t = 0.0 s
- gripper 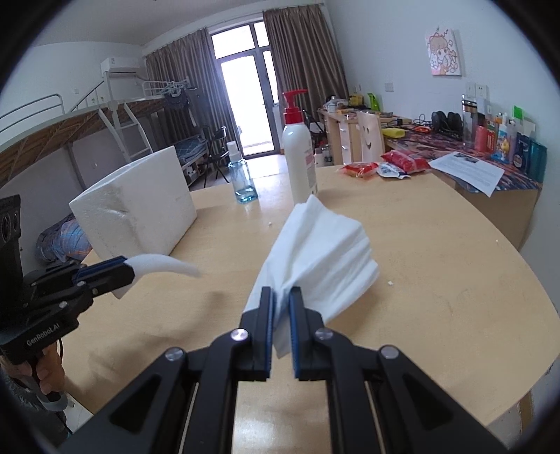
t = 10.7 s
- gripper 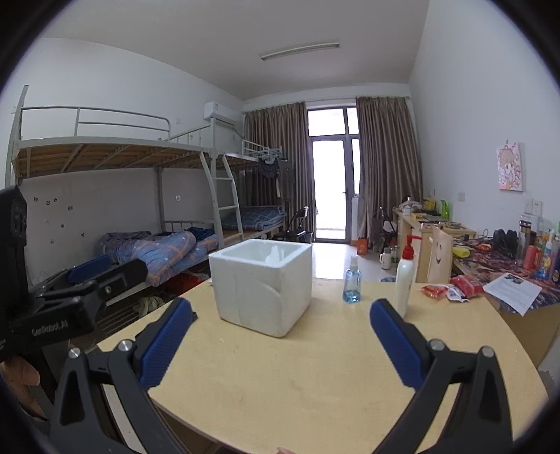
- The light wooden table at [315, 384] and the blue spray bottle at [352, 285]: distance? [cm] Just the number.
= 29.5
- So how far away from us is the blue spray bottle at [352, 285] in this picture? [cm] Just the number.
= 51.9
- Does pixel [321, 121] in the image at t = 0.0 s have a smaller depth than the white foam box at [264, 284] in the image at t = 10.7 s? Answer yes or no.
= No
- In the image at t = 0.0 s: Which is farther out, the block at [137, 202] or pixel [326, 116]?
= pixel [326, 116]
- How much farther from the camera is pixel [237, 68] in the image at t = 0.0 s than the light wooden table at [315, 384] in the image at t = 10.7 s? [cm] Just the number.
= 246.1
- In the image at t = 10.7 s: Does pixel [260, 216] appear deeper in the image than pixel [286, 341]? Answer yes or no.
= Yes
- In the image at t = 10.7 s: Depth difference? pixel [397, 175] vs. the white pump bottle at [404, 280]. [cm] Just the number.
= 271.5
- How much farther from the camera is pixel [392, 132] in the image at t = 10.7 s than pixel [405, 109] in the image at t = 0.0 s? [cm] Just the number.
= 167.7
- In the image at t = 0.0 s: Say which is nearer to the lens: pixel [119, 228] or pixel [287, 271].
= pixel [287, 271]
